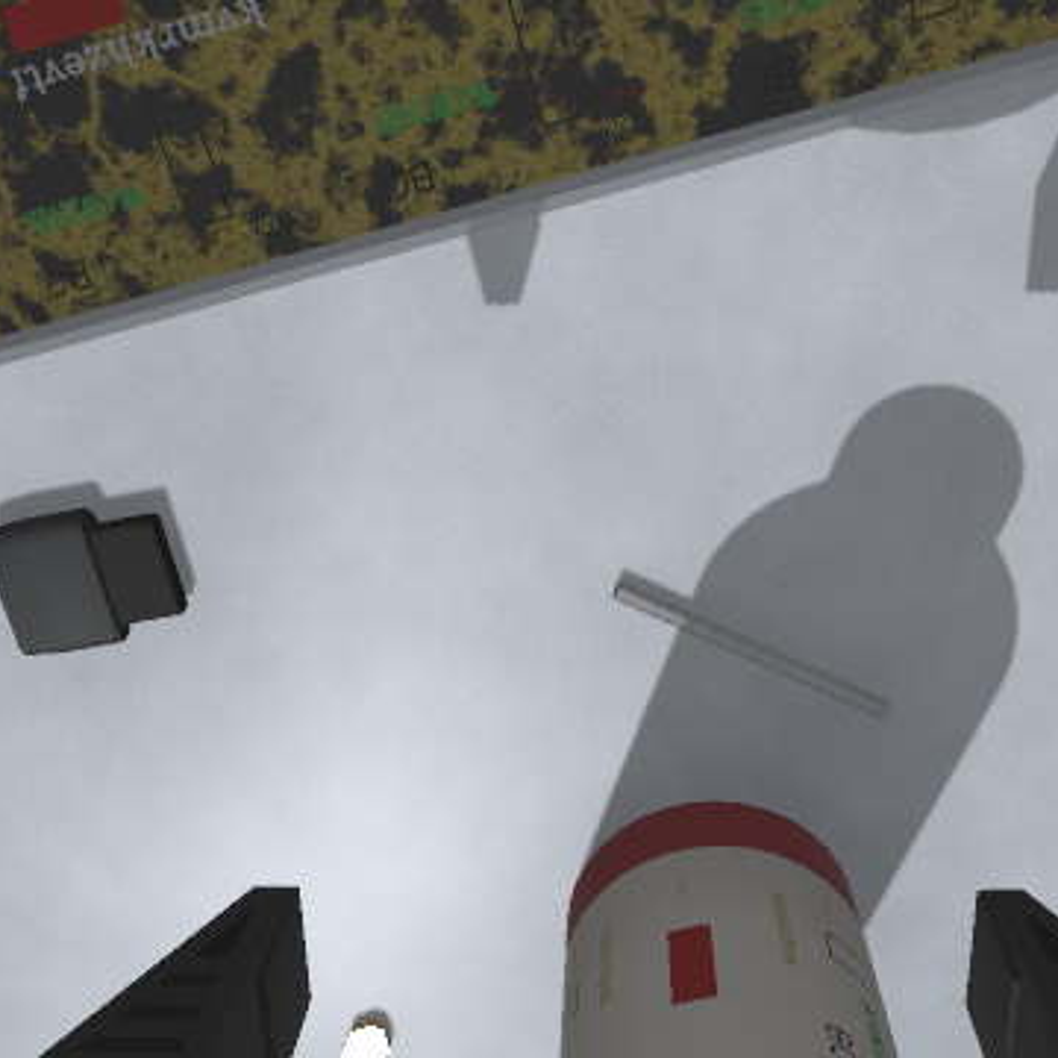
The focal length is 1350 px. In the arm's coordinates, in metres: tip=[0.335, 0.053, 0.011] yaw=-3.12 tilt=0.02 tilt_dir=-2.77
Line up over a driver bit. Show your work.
Driver bit: pixel (750, 648)
Where the gripper would land: (626, 627)
Error right in the picture ≈ 0.022 m
Error up in the picture ≈ -0.002 m
Picture right, in the arm's axes = (cos(yaw), sin(yaw)) = (cos(-3.12), sin(-3.12)) = (-1.000, -0.022)
Picture up, in the arm's axes = (-sin(yaw), cos(yaw)) = (0.022, -1.000)
Move = error right × picture right + error up × picture up = 0.022 × (-1.000, -0.022) + (-0.002) × (0.022, -1.000) = (-0.022, 0.002) m
Target = tip + move = (0.335, 0.053) + (-0.022, 0.002) = (0.313, 0.055) m
Length of the move = √((-0.022)² + 0.002²) = 0.022 m
Lined up to begin with (within 0.02 m)? 0.022 ≥ 0.02, so no
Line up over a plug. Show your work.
Plug: pixel (80, 577)
Where the gripper would land: (626, 627)
Error right in the picture ≈ -0.093 m
Error up in the picture ≈ 0.013 m
Picture right, in the arm's axes = (cos(yaw), sin(yaw)) = (cos(-3.12), sin(-3.12)) = (-1.000, -0.022)
Picture up, in the arm's axes = (-sin(yaw), cos(yaw)) = (0.022, -1.000)
Move = error right × picture right + error up × picture up = -0.093 × (-1.000, -0.022) + 0.013 × (0.022, -1.000) = (0.093, -0.011) m
Target = tip + move = (0.335, 0.053) + (0.093, -0.011) = (0.428, 0.042) m
Length of the move = √(0.093² + (-0.011)²) = 0.094 m
Lined up to begin with (within 0.02 m)? 0.094 ≥ 0.02, so no
